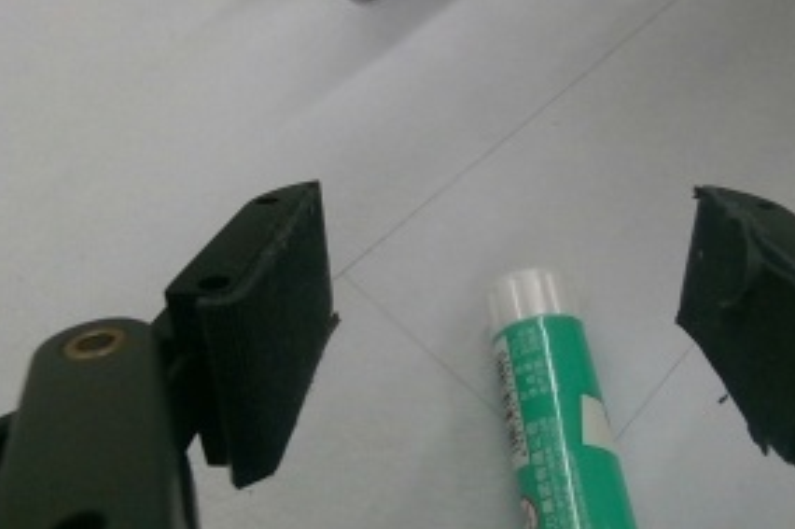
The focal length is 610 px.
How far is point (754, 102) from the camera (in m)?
0.23
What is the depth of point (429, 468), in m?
0.16
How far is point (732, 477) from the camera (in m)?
0.16
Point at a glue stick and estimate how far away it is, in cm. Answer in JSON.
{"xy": [566, 454], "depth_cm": 13.6}
